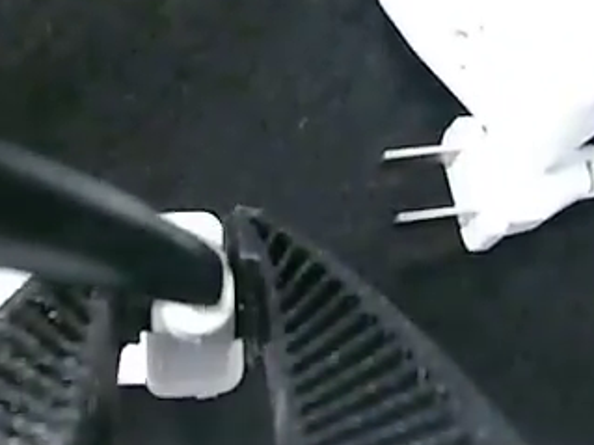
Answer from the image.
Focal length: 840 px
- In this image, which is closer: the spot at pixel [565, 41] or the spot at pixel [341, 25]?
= spot at pixel [565, 41]
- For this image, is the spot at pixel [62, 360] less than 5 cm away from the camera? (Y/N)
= N.
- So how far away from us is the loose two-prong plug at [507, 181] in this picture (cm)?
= 16
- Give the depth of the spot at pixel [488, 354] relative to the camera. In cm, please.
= 16
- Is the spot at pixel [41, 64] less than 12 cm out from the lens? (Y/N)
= N.
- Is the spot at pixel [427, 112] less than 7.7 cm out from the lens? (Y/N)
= N.
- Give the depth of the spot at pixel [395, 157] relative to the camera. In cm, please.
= 17
